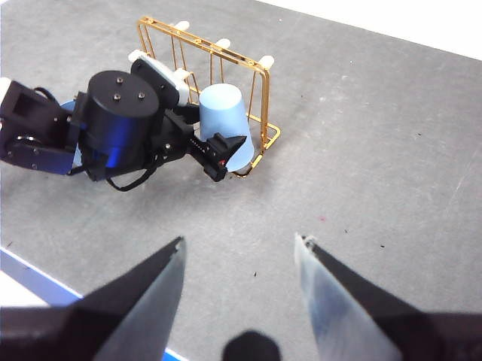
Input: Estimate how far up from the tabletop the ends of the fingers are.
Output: 330 millimeters
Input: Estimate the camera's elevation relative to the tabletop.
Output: 448 millimeters
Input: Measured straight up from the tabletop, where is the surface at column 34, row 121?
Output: 227 millimeters
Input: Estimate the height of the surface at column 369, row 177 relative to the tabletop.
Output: 0 millimeters
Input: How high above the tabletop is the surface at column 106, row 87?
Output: 237 millimeters
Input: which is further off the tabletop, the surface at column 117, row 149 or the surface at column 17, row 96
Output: the surface at column 17, row 96
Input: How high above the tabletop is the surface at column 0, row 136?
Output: 227 millimeters
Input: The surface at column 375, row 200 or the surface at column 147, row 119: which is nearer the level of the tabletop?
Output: the surface at column 375, row 200
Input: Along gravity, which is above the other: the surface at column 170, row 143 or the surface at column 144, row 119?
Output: the surface at column 144, row 119
